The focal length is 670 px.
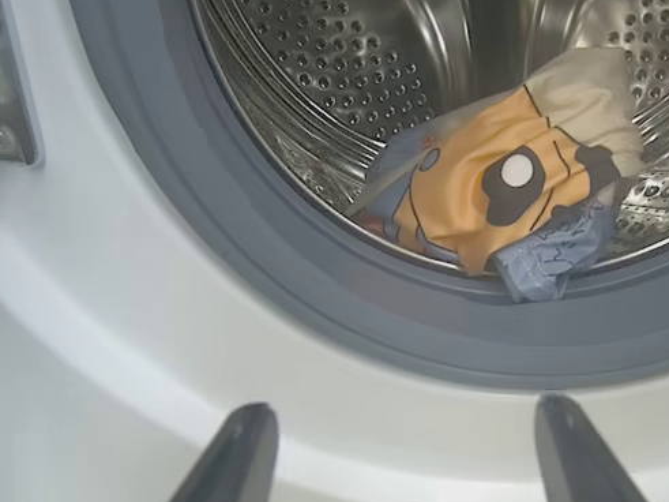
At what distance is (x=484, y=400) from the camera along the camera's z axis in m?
0.294

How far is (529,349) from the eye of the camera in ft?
0.905

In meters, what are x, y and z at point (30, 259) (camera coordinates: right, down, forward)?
(-0.114, 0.004, 0.265)

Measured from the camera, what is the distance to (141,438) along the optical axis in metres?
0.297

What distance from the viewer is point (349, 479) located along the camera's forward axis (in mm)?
315

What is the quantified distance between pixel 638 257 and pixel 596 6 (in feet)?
0.866

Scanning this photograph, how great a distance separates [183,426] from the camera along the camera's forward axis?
29.6 centimetres

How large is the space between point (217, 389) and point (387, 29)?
1.030 ft

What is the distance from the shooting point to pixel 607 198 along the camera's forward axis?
0.978 ft

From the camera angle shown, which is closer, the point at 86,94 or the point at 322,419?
the point at 86,94

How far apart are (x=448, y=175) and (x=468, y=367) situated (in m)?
0.098

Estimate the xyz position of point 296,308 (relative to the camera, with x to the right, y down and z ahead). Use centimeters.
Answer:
(-1.4, 2.4, 27.0)

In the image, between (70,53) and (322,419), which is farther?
(322,419)

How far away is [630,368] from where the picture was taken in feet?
0.895

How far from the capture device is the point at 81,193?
0.250 metres

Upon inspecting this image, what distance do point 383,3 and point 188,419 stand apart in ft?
1.095
